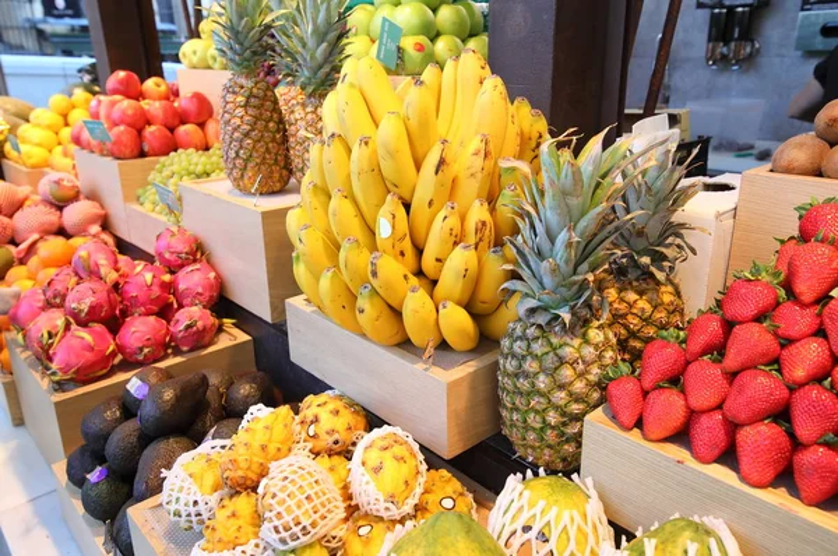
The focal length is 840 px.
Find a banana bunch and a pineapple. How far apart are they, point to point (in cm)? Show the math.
Banana bunch: at (415, 203), depth ≈ 89.3 cm
Pineapple: at (560, 302), depth ≈ 80.6 cm
Offset across the image ≈ 17.4 cm
Depth offset = 89.3 - 80.6 = 8.7 cm
Total distance = √(offset across the image² + depth offset²) = √(17.4² + 8.7²) = 19.5 cm
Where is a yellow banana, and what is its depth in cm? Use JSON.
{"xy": [430, 190], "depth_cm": 87.5}
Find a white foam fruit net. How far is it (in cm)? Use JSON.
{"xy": [298, 503], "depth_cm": 78.5}
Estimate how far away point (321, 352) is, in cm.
101.7
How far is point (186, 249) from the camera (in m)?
1.339
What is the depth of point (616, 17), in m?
1.049
